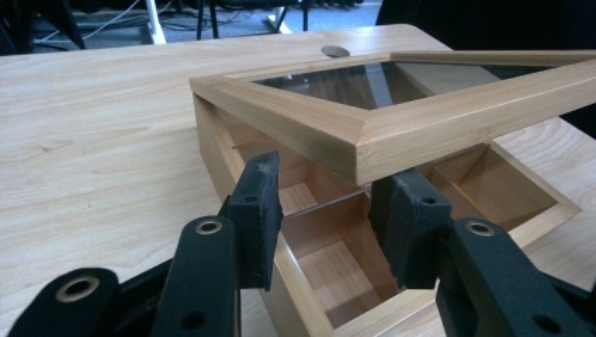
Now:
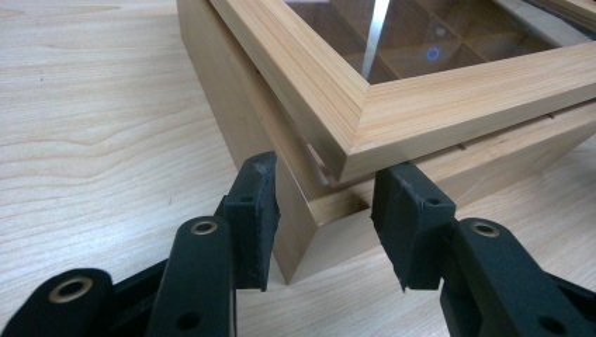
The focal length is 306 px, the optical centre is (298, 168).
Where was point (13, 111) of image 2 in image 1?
[68, 240]
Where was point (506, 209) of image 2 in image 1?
hidden
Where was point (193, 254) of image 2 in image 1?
on the gripper
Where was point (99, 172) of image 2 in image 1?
hidden
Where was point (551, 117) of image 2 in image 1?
hidden
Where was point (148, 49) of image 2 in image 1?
[173, 167]
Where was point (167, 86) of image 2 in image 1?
[192, 202]
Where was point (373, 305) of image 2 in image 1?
out of view
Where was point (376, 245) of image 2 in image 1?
out of view
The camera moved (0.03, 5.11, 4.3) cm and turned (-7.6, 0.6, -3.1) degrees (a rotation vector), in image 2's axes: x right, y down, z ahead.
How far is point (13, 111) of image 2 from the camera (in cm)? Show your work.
In image 1: (68, 240)
Lens distortion: small
Corrected for the turn = (68, 240) rotated by (7.6, -0.6, 3.1) degrees = (65, 186)
Disparity in y = 186 − 111 = 75 px
Pixels from centre = 186 − 168 = 18 px
Depth = (focal length × move down − pixels from centre × move ahead) / disparity = (306 × 5.11 − 18 × 4.3) / 75 = (1563.66 − 77.4) / 75 = 1486.26 / 75 = 19.8 cm
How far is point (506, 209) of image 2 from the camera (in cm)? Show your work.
In image 1: hidden, so can't triangulate
Estimated depth ≈ 21.4 cm
